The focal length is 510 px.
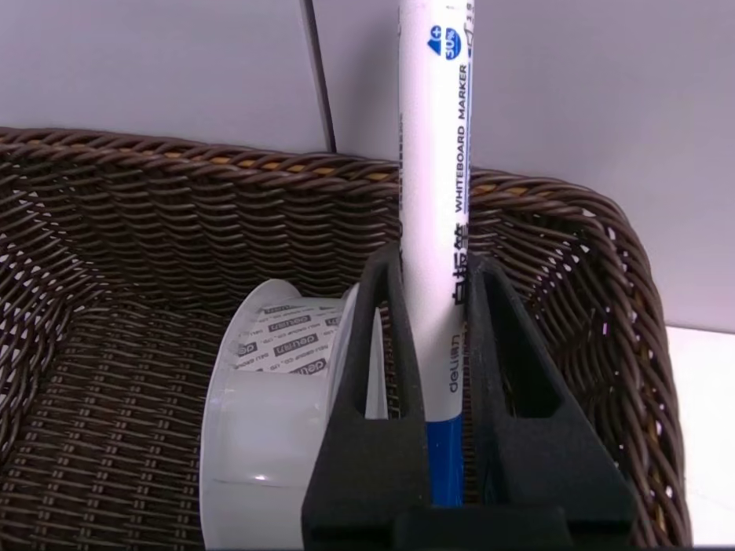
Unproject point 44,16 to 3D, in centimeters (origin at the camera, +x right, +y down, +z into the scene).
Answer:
(-11.0, -8.8, 17.7)

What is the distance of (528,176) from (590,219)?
0.03 metres

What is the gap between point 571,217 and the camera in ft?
0.60

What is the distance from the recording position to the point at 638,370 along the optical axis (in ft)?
0.51

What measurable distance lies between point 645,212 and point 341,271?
0.14 metres

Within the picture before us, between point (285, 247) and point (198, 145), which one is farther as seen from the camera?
point (285, 247)

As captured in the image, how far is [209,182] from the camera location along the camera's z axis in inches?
8.32

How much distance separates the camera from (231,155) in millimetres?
210

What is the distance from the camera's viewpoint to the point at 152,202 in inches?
8.85

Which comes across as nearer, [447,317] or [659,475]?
[447,317]

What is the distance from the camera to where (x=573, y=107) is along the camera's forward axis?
6.49 inches

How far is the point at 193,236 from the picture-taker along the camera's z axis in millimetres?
237

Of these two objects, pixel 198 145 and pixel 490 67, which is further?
pixel 198 145

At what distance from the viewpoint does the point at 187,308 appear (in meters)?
0.28

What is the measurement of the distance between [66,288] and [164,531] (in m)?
0.14

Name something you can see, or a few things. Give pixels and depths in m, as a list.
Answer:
- marker pen (436, 149): 0.108 m

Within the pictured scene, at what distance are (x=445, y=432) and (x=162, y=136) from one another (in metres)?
0.17

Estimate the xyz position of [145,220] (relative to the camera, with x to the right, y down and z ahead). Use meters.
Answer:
(-0.101, -0.025, 0.236)
